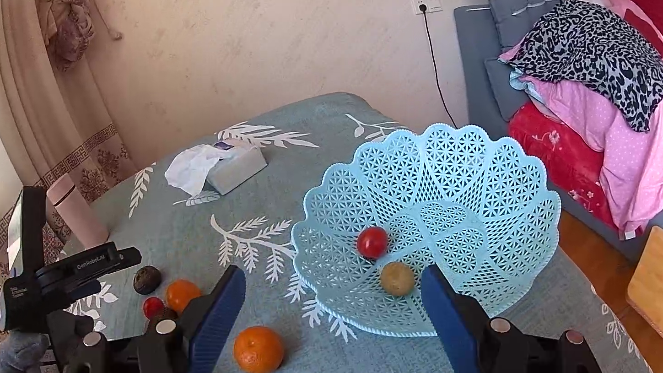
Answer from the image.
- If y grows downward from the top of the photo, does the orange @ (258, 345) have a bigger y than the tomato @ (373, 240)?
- Yes
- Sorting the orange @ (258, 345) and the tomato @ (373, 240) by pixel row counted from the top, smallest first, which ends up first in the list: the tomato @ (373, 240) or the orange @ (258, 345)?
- The tomato
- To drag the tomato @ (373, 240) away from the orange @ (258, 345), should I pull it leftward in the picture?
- No
